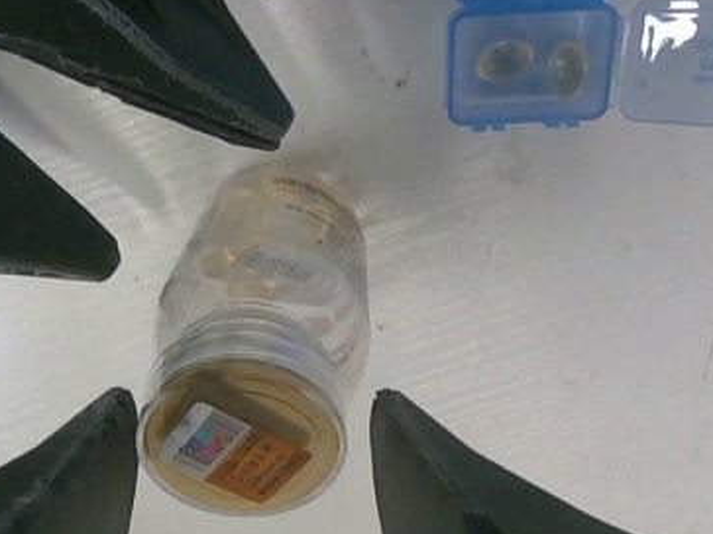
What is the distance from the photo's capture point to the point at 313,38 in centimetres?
20.9

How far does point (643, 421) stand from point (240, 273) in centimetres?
15.6

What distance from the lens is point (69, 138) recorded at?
217mm

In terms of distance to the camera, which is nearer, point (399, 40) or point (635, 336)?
point (399, 40)

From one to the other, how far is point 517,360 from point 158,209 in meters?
0.121

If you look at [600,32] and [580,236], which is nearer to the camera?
[600,32]

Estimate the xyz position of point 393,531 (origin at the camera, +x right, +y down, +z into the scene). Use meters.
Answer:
(0.006, 0.043, 0.124)

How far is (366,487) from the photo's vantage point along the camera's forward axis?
26.7 centimetres

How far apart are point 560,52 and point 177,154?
105mm

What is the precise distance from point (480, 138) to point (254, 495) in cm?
12.2

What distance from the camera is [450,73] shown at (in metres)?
0.197

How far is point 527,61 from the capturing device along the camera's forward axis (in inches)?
7.61

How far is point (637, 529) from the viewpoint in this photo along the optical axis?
274mm

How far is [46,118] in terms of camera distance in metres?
0.215

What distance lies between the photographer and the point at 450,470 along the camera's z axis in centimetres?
10.1

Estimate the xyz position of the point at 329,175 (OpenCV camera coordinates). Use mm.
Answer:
(-8, -26, 223)

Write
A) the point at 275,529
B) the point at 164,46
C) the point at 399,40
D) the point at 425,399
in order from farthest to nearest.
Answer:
the point at 275,529, the point at 425,399, the point at 399,40, the point at 164,46

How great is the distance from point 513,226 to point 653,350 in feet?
0.201

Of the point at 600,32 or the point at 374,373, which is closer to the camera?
the point at 600,32

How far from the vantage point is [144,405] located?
137 millimetres

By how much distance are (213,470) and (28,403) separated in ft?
0.463

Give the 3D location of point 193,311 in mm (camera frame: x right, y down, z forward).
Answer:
(-34, 9, 158)

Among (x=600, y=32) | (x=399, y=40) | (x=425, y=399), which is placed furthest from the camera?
(x=425, y=399)
